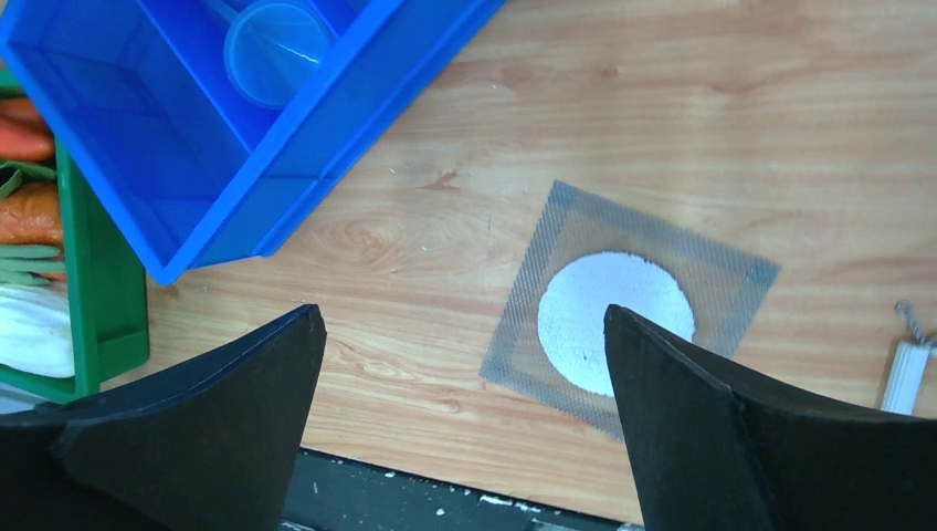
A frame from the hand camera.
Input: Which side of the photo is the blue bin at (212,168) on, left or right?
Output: Left.
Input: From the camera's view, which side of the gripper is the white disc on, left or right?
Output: Right.
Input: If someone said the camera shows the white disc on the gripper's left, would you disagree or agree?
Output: Disagree.
